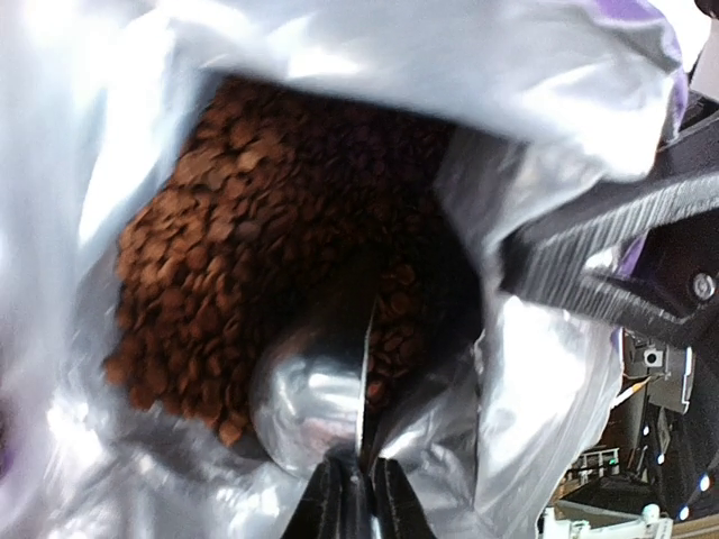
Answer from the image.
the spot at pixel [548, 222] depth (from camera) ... 0.059m
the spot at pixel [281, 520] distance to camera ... 0.108m
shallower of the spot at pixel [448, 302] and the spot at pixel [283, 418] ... the spot at pixel [283, 418]
